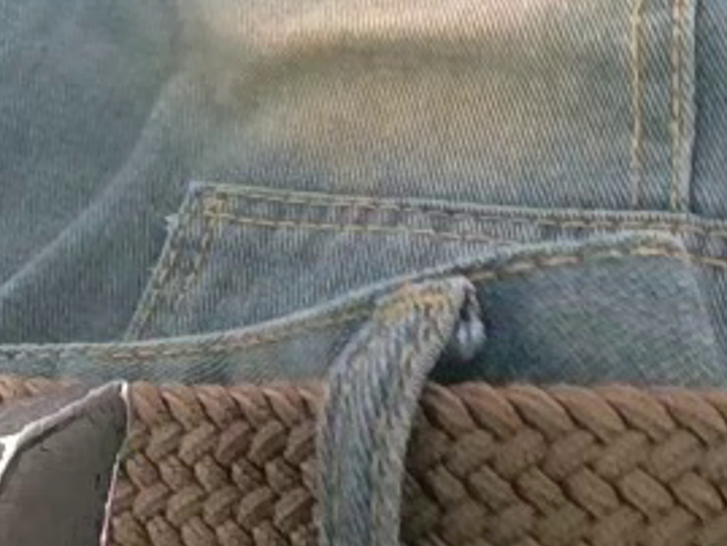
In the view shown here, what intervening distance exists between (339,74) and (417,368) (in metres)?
0.102

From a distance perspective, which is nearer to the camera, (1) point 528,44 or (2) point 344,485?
(2) point 344,485

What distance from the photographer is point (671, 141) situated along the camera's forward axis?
0.545 feet

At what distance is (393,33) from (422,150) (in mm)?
33

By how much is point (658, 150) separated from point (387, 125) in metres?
0.050

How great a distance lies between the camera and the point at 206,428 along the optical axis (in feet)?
0.402

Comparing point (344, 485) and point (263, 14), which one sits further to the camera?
point (263, 14)

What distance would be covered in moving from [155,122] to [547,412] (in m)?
0.130

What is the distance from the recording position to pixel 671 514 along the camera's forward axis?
0.104m

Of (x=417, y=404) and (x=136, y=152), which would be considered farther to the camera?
(x=136, y=152)

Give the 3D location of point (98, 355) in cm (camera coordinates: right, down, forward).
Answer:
(-4.5, 1.4, 18.2)

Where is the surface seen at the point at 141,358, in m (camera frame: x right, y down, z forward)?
(-0.036, 0.014, 0.177)

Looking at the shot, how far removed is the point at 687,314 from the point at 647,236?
0.054ft

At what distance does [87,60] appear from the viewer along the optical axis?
9.30 inches

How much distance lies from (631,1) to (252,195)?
0.076 meters

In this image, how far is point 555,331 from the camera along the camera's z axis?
0.481 ft

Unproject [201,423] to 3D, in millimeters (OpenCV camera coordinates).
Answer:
(-19, 17, 123)

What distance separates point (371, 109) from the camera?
0.196 metres

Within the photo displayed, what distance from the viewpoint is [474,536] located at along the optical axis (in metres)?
0.108

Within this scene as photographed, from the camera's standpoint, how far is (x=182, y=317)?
18.1 cm

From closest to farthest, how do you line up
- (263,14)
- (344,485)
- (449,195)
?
(344,485) → (449,195) → (263,14)

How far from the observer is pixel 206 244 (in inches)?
7.47

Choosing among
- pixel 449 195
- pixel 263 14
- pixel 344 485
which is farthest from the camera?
pixel 263 14
